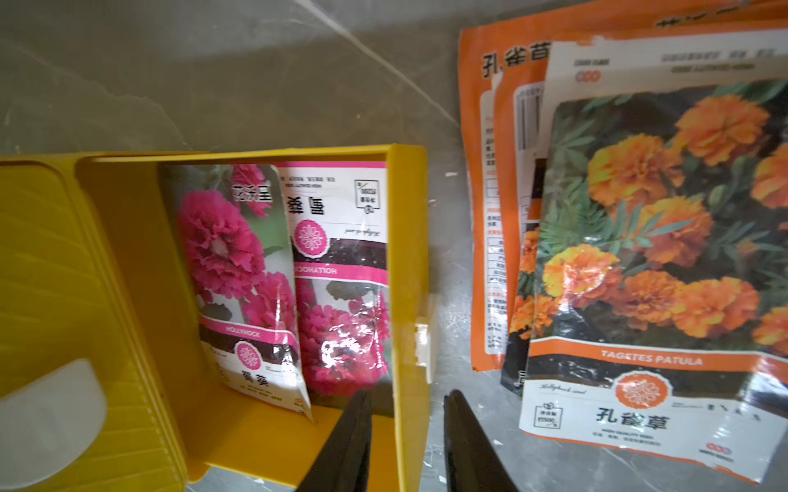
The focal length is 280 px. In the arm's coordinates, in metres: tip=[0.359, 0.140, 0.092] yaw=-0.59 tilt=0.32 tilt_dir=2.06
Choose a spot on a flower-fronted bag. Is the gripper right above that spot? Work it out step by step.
Flower-fronted bag: at (223, 200)
Going straight down, the gripper lands at: (441, 290)
Offset right in the image ~ -0.134 m
Offset up in the image ~ 0.050 m
Image right, in the arm's axes = (cos(yaw), sin(yaw)) = (cos(-0.59), sin(-0.59)) = (0.831, -0.556)
Image up, in the arm's axes = (-sin(yaw), cos(yaw)) = (0.556, 0.831)
Move = offset right * image right + offset up * image up = -0.134 * (0.831, -0.556) + 0.050 * (0.556, 0.831) = (-0.084, 0.116) m
Goal = tip + move = (0.359, 0.140) + (-0.084, 0.116) = (0.275, 0.256) m
Distance to move = sqrt((-0.084)**2 + 0.116**2) = 0.143 m
Lined up (within 0.02 m)? 0.143 >= 0.02, so no
